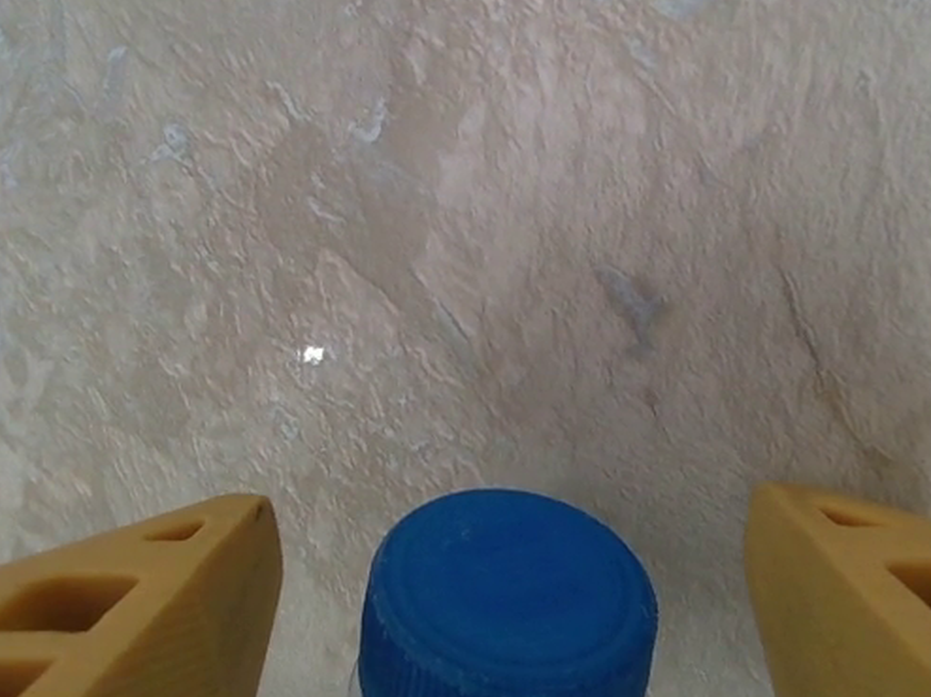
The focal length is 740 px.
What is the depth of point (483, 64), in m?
0.094
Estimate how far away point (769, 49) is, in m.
0.081
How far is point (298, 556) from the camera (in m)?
0.130
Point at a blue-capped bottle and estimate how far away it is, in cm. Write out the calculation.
Position in the image: (507, 609)
Edges: (366, 597), (654, 597)
Span in the image = 654 - 366 = 288 px
Real span ≈ 3.1 cm
Depth = focal length × real span / span in the image = 740 × 3.1 / 288 = 8.0 cm
